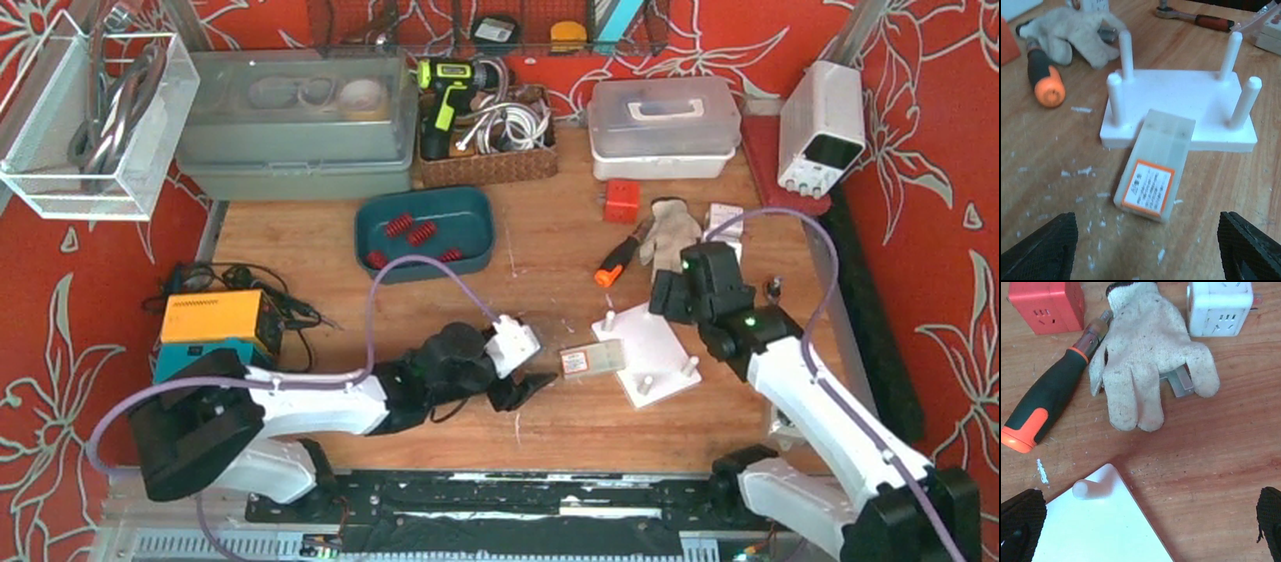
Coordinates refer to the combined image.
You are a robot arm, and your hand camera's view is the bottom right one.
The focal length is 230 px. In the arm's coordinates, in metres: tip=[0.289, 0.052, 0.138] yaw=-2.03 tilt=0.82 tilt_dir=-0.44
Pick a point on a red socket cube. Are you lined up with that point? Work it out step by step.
Red socket cube: at (1046, 305)
Going straight down, the gripper lands at: (1156, 501)
Gap right in the picture ≈ -0.113 m
Gap up in the picture ≈ 0.194 m
Picture right, in the arm's axes = (cos(yaw), sin(yaw)) = (cos(-2.03), sin(-2.03)) = (-0.443, -0.896)
Picture up, in the arm's axes = (-sin(yaw), cos(yaw)) = (0.896, -0.443)
Move = gap right × picture right + gap up × picture up = -0.113 × (-0.443, -0.896) + 0.194 × (0.896, -0.443) = (0.224, 0.015) m
Goal = tip + move = (0.289, 0.052) + (0.224, 0.015) = (0.513, 0.067) m
Length of the move = √(0.224² + 0.015²) = 0.225 m
Lined up (within 0.02 m)? 0.225 ≥ 0.02, so no
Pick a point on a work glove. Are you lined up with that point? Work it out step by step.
Work glove: at (1145, 358)
Going straight down, the gripper lands at: (1156, 501)
Gap right in the picture ≈ -0.008 m
Gap up in the picture ≈ 0.127 m
Picture right, in the arm's axes = (cos(yaw), sin(yaw)) = (cos(-2.03), sin(-2.03)) = (-0.443, -0.896)
Picture up, in the arm's axes = (-sin(yaw), cos(yaw)) = (0.896, -0.443)
Move = gap right × picture right + gap up × picture up = -0.008 × (-0.443, -0.896) + 0.127 × (0.896, -0.443) = (0.117, -0.049) m
Goal = tip + move = (0.289, 0.052) + (0.117, -0.049) = (0.406, 0.003) m
Length of the move = √(0.117² + (-0.049)²) = 0.127 m
Lined up (within 0.02 m)? 0.127 ≥ 0.02, so no
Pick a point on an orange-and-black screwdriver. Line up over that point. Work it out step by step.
Orange-and-black screwdriver: at (1051, 398)
Going straight down, the gripper lands at: (1156, 501)
Gap right in the picture ≈ -0.100 m
Gap up in the picture ≈ 0.093 m
Picture right, in the arm's axes = (cos(yaw), sin(yaw)) = (cos(-2.03), sin(-2.03)) = (-0.443, -0.896)
Picture up, in the arm's axes = (-sin(yaw), cos(yaw)) = (0.896, -0.443)
Move = gap right × picture right + gap up × picture up = -0.100 × (-0.443, -0.896) + 0.093 × (0.896, -0.443) = (0.128, 0.048) m
Goal = tip + move = (0.289, 0.052) + (0.128, 0.048) = (0.417, 0.100) m
Length of the move = √(0.128² + 0.048²) = 0.137 m
Lined up to begin with (within 0.02 m)? 0.137 ≥ 0.02, so no
